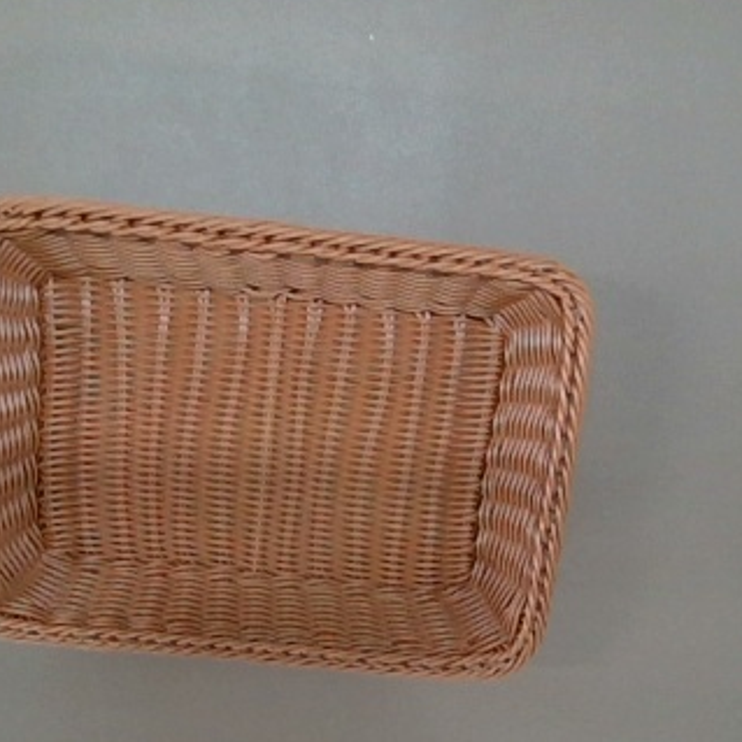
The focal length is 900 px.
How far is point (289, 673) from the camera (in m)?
0.59
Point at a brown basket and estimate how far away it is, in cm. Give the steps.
Position in the image: (259, 440)
Edge pixels: (231, 656), (277, 224)
Size in pixels = sqrt((277 - 231)**2 + (656 - 224)**2) = 434 px
Actual size ~ 24.1 cm
Distance from the camera = focal length * actual size / size in pixels = 900 * 24.1 / 434 = 50.0 cm
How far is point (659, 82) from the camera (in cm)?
51.4
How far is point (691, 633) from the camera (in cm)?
59.8
